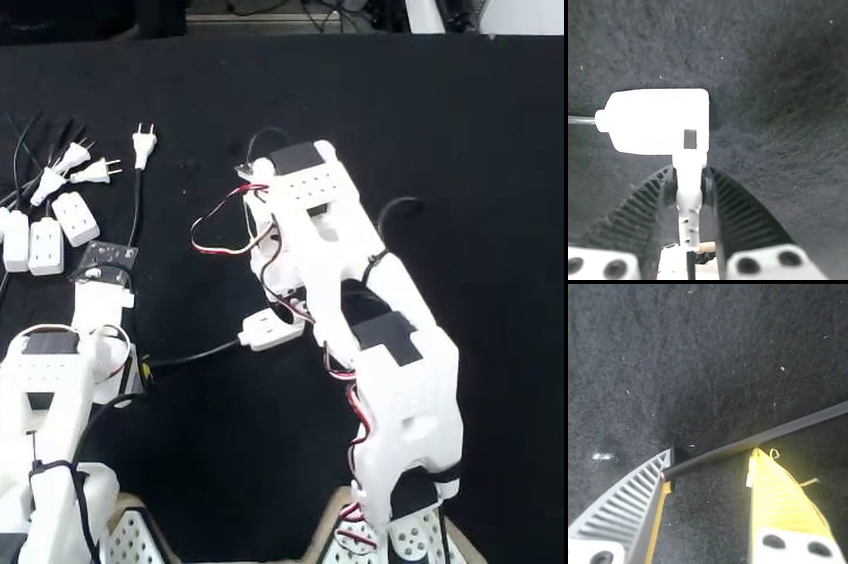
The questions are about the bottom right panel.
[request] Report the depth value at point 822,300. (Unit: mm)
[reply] Point 822,300 sits about 105 mm away.
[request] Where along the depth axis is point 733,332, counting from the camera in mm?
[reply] Depth: 108 mm.
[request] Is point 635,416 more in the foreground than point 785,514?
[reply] no
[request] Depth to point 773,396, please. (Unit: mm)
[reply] Point 773,396 sits about 116 mm away.
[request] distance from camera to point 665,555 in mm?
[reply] The depth is 139 mm.
